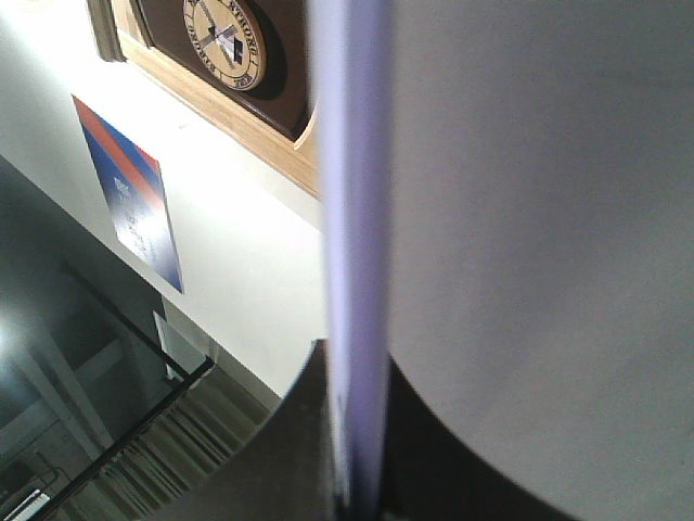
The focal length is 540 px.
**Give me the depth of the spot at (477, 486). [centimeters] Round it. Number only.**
6

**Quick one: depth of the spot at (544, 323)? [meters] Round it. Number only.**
0.53

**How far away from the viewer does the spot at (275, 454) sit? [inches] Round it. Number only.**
3

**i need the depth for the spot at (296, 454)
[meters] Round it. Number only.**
0.07

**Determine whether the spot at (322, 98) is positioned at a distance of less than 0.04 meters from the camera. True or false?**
false

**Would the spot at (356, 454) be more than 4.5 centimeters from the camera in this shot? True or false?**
true

